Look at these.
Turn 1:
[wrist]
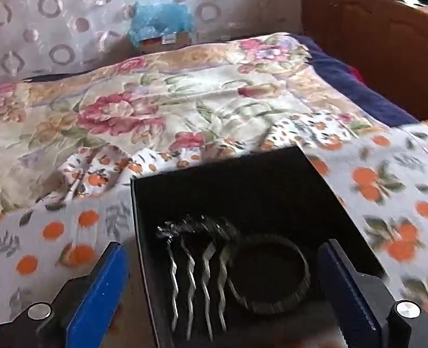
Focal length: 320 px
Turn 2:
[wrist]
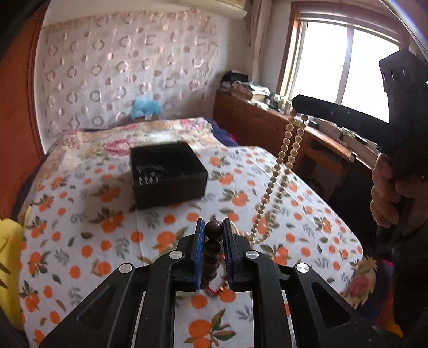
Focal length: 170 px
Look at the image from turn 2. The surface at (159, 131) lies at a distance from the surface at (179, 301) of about 128.4 centimeters.
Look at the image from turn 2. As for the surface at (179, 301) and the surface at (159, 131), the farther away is the surface at (159, 131).
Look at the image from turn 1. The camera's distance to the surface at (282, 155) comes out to 24.2 centimeters.
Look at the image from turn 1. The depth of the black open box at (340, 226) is 19.6 centimeters.
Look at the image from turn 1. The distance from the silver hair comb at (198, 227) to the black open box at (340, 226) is 10.5 centimeters.
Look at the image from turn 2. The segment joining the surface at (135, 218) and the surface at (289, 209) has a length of 30.7 centimeters.
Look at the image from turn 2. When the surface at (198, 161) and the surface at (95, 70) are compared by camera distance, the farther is the surface at (95, 70).
